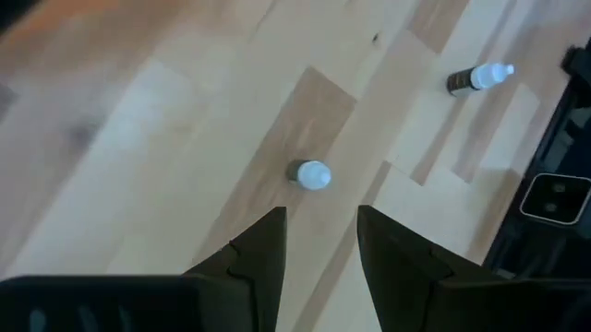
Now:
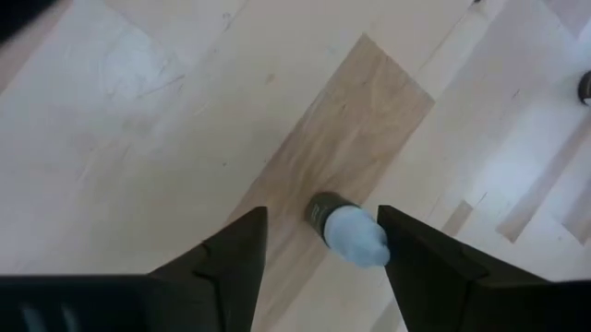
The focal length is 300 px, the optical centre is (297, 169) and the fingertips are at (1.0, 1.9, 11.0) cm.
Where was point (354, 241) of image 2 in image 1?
[314, 176]
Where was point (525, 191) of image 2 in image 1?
[425, 150]
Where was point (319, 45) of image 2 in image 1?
[283, 74]
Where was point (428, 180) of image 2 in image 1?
[360, 149]
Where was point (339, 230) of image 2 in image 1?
[305, 172]
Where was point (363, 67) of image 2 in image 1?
[310, 84]
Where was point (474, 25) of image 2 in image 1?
[376, 54]
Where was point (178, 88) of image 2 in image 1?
[204, 107]
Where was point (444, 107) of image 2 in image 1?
[365, 104]
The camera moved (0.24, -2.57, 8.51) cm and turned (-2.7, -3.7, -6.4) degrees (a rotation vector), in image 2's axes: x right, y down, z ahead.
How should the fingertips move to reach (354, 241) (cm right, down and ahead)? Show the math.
Same point in image 1: (314, 176)
Lens distortion: small
With the camera's turn undone = (314, 176) rotated by (2.7, 3.7, 6.4) degrees = (333, 165)
Shift in y = 165 - 241 = -76 px
Pixels from centre = 165 - 169 = -4 px
Depth = (focal length * move down - pixels from centre * move ahead) / shift = (300 * (-2.57) - (-4) * 8.51) / (-76) = (-771 - (-34.04)) / (-76) = -736.96 / (-76) = 9.7 cm
Right of the camera = (x - centre x) * depth / focal length = (354 - 297) * 9.7 / 300 = 1.8 cm
Down from the camera = (y - centre y) * depth / focal length = (241 - 169) * 9.7 / 300 = 2.3 cm
Offset = (right, down, depth) - fingertips = (1.8, 2.3, 9.7) - (1.0, 1.9, 11.0) = (0.8, 0.4, -1.3) cm
Between the fingers? yes
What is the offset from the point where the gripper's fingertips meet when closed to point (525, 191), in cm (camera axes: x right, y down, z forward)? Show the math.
Same point in image 1: (425, 150)
Lens distortion: small
With the camera's turn undone = (425, 150) rotated by (2.7, 3.7, 6.4) degrees = (451, 151)
Shift in x = 451 - 525 = -74 px
Pixels from centre = 451 - 297 = 154 px
Depth = (focal length * move right - pixels from centre * move ahead) / shift = (300 * 0.24 - 154 * 8.51) / (-74) = (72 - 1310.54) / (-74) = -1238.54 / (-74) = 16.7 cm
Right of the camera ≈ 12.9 cm
Down from the camera ≈ 1.3 cm
Offset = (right, down, depth) - fingertips = (12.9, 1.3, 16.7) - (1.0, 1.9, 11.0) = (11.9, -0.6, 5.7) cm
Between the fingers? no
